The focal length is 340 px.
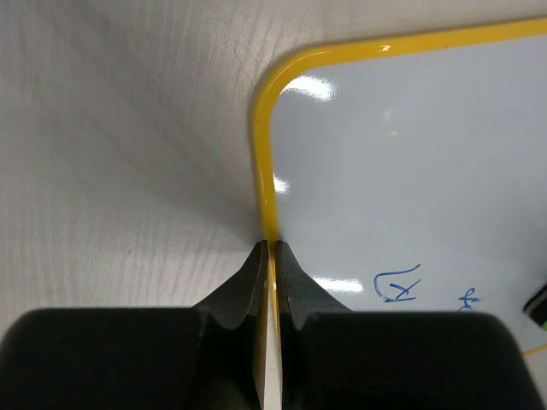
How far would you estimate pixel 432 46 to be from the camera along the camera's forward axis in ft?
0.408

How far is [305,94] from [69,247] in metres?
0.108

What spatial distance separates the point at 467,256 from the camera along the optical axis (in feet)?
0.650

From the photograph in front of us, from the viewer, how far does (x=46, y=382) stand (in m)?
0.030

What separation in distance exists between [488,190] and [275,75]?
129 millimetres

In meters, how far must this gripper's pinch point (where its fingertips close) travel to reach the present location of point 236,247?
0.016

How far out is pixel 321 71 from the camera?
11.9cm

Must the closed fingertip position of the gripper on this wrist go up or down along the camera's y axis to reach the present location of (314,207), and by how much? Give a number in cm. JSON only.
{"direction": "up", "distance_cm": 1.9}

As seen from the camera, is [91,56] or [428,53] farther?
[428,53]

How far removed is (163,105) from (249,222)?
2.30 inches

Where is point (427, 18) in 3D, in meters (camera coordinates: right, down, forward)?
(0.055, -0.069, 0.119)

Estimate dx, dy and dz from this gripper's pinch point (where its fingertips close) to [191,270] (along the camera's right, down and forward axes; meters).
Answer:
(-0.036, 0.010, 0.001)

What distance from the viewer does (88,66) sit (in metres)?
0.101

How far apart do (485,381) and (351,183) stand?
0.122 m

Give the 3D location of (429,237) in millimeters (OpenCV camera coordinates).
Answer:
(83, 15, 180)

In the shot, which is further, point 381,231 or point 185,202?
point 381,231

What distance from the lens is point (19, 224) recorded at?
121 millimetres

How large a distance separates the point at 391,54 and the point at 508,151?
8.7 cm

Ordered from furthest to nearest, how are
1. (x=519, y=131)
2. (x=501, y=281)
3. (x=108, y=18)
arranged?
(x=501, y=281), (x=519, y=131), (x=108, y=18)

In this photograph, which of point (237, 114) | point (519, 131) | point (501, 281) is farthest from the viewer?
point (501, 281)

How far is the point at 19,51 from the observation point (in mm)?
95

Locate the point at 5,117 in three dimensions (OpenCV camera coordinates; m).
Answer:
(-0.084, -0.029, 0.103)

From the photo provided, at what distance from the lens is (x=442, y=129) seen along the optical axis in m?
0.145

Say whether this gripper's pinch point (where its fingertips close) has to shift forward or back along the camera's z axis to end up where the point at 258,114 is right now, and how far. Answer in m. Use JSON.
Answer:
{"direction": "back", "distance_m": 0.028}

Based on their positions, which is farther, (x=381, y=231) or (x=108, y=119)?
(x=381, y=231)

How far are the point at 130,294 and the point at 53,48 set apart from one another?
0.099 meters

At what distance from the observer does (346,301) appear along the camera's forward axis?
18.9cm
